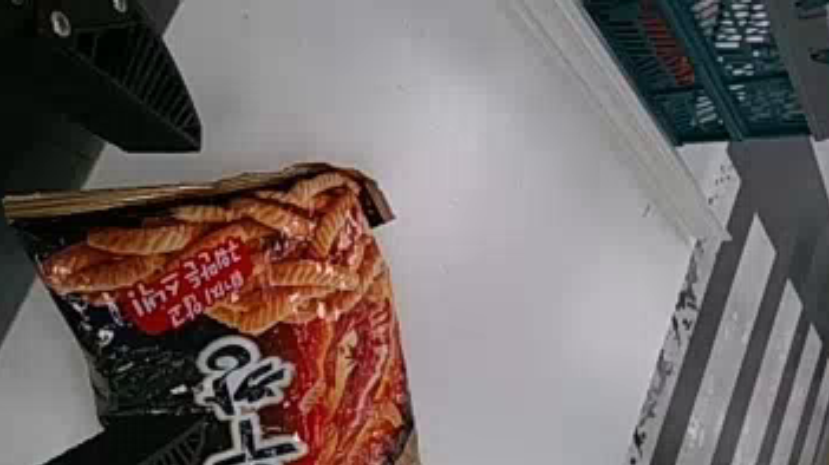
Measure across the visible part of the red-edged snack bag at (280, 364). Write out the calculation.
Real span: about 14.9 cm
Opposite edges: (96, 385), (399, 351)
Apparent span = sqrt((399 - 96)^2 + (385 - 351)^2) = 305 px
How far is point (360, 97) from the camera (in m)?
0.30
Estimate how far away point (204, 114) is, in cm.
24.4
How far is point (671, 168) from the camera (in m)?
0.49
